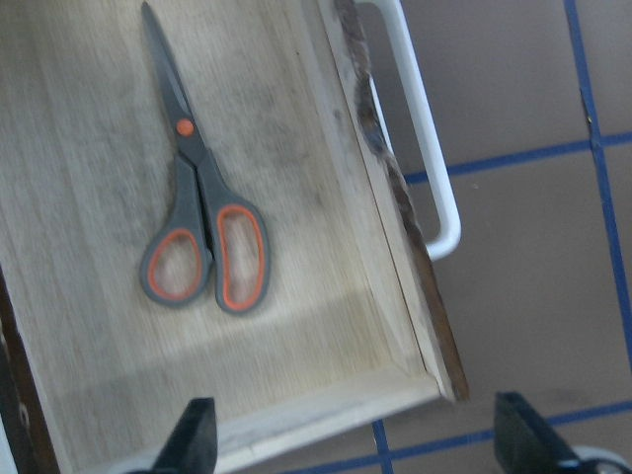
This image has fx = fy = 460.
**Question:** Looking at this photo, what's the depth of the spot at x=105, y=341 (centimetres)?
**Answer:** It's roughly 28 centimetres from the lens.

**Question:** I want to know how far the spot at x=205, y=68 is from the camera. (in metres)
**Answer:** About 0.29 metres.

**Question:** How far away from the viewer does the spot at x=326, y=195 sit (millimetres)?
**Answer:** It's about 297 millimetres away.

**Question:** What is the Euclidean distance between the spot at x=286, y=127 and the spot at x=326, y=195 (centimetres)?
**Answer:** Straight line: 5 centimetres.

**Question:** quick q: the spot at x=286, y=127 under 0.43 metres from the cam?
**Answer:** Yes.

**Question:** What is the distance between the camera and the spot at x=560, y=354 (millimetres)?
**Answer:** Somewhere near 412 millimetres.

